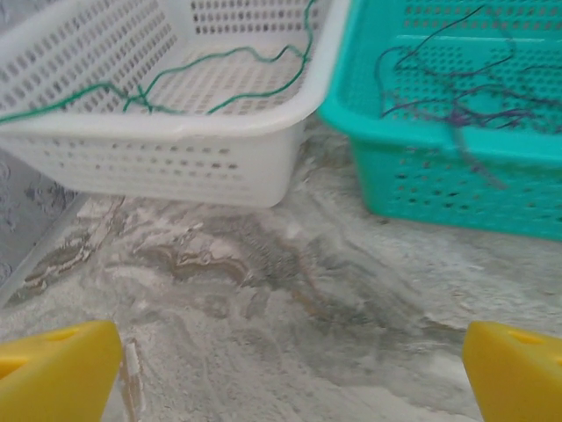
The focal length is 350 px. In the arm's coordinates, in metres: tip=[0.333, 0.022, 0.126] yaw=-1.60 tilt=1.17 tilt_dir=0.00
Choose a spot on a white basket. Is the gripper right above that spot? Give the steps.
White basket: pixel (233, 156)
Going straight down, the gripper lands: below the image
Offset right in the image ≈ -0.032 m
Offset up in the image ≈ 0.109 m
Image right, in the arm's axes = (cos(yaw), sin(yaw)) = (cos(-1.60), sin(-1.60)) = (-0.029, -1.000)
Image up, in the arm's axes = (-sin(yaw), cos(yaw)) = (1.000, -0.029)
Move = offset right × image right + offset up × image up = -0.032 × (-0.029, -1.000) + 0.109 × (1.000, -0.029) = (0.110, 0.029) m
New position = tip + move = (0.333, 0.022) + (0.110, 0.029) = (0.443, 0.051) m
Distance to move = √(0.110² + 0.029²) = 0.114 m
Lined up (within 0.02 m)? 0.114 ≥ 0.02, so no
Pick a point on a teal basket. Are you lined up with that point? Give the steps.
Teal basket: pixel (414, 173)
Going straight down, the gripper lands: below the image
Offset right in the image ≈ 0.066 m
Offset up in the image ≈ 0.107 m
Image right, in the arm's axes = (cos(yaw), sin(yaw)) = (cos(-1.60), sin(-1.60)) = (-0.029, -1.000)
Image up, in the arm's axes = (-sin(yaw), cos(yaw)) = (1.000, -0.029)
Move = offset right × image right + offset up × image up = 0.066 × (-0.029, -1.000) + 0.107 × (1.000, -0.029) = (0.105, -0.069) m
New position = tip + move = (0.333, 0.022) + (0.105, -0.069) = (0.438, -0.047) m
Distance to move = √(0.105² + (-0.069)²) = 0.126 m
Lined up (within 0.02 m)? 0.126 ≥ 0.02, so no
